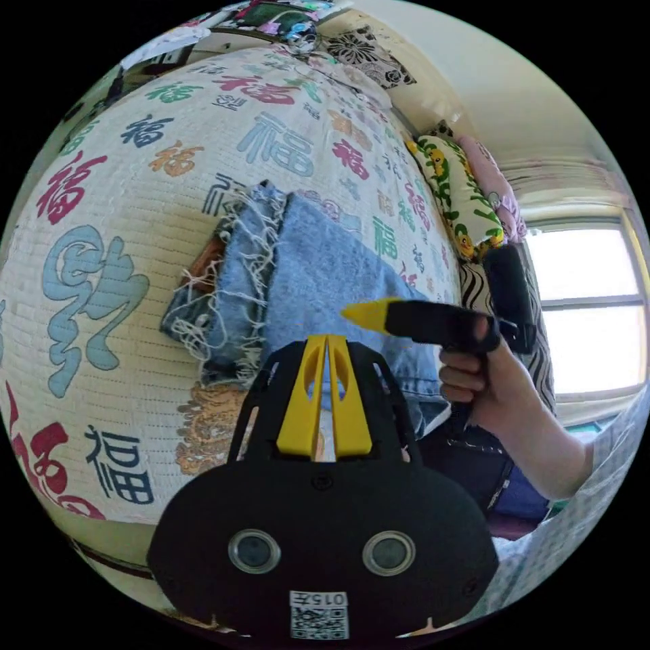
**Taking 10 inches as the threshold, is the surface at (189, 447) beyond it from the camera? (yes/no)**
no

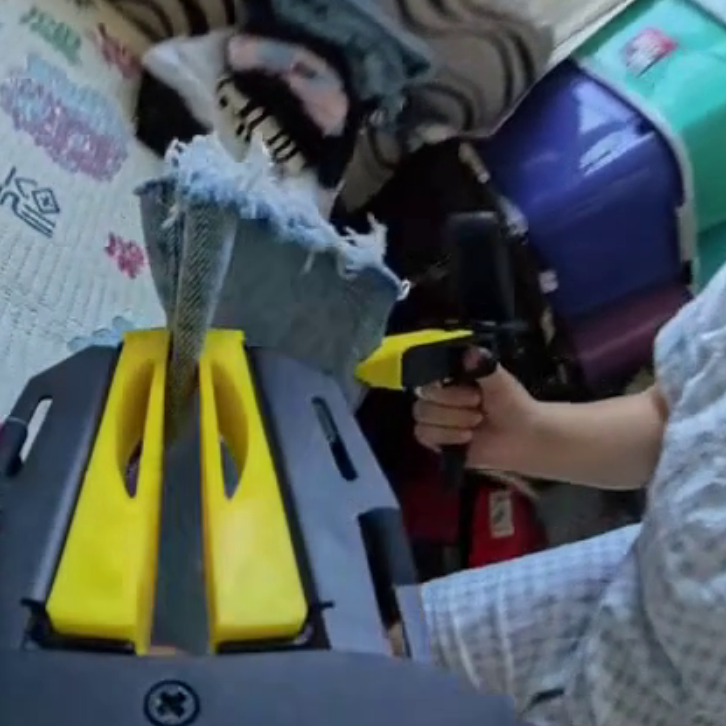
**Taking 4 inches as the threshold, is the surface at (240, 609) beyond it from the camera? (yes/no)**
no

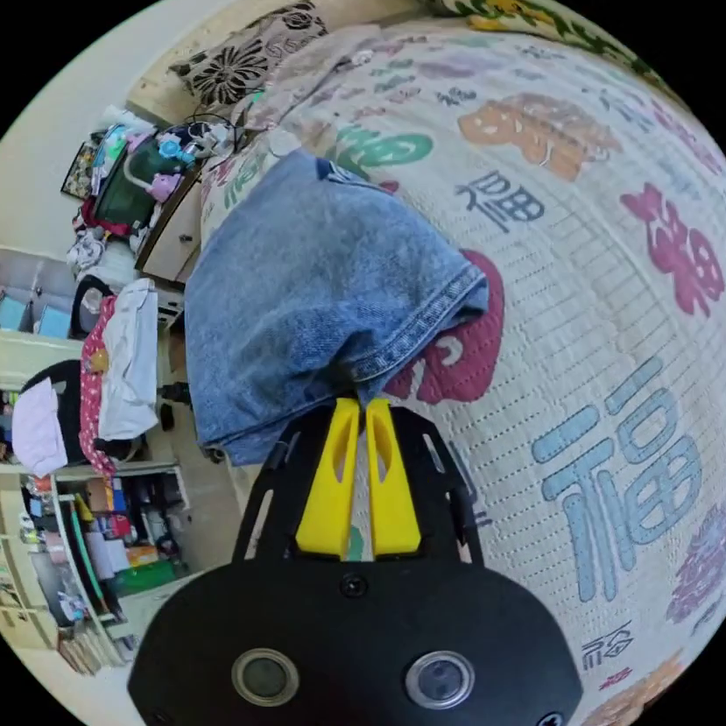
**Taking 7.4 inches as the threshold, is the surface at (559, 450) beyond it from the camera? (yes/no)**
no

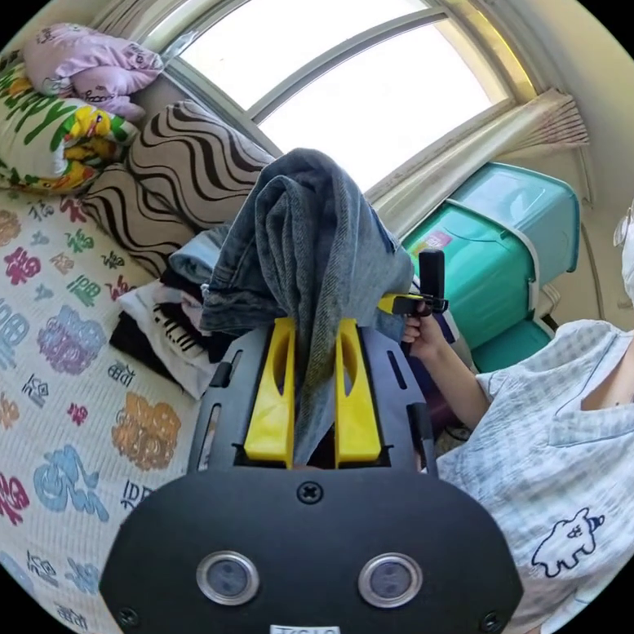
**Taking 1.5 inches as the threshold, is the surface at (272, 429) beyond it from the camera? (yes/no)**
yes

